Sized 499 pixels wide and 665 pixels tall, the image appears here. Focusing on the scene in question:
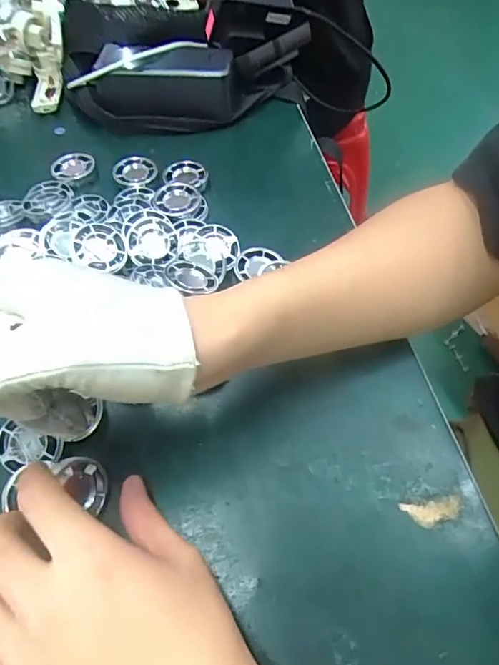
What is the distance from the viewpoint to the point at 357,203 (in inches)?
49.85

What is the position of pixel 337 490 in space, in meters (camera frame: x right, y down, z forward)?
(0.052, 0.093, 0.292)

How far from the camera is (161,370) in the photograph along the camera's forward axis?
0.21 m

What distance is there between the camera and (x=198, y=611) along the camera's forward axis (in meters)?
0.20

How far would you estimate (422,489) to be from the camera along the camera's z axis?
0.950ft

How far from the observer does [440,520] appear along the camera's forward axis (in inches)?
10.99

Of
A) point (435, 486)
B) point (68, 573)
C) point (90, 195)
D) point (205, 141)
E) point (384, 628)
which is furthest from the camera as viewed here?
point (205, 141)

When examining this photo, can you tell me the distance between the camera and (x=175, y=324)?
22.7cm

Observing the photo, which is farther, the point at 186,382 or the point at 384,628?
the point at 384,628

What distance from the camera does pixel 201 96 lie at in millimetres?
480

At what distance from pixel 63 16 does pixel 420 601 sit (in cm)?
63.4

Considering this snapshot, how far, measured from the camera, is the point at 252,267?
0.38m

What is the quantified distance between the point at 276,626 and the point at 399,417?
0.14 metres

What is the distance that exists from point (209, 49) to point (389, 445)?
422mm

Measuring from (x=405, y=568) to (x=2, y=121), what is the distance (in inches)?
22.14

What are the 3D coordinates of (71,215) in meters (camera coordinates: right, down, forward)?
(-0.145, -0.095, 0.402)

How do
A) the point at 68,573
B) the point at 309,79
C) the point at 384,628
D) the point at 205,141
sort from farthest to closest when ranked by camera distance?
1. the point at 309,79
2. the point at 205,141
3. the point at 384,628
4. the point at 68,573

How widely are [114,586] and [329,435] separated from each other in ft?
0.52

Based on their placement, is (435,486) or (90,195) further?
(90,195)

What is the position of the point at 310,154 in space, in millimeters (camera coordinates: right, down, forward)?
(57, -166, 459)

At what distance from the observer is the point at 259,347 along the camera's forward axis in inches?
10.01

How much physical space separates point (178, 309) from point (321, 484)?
0.14 metres

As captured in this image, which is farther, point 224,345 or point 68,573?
point 224,345
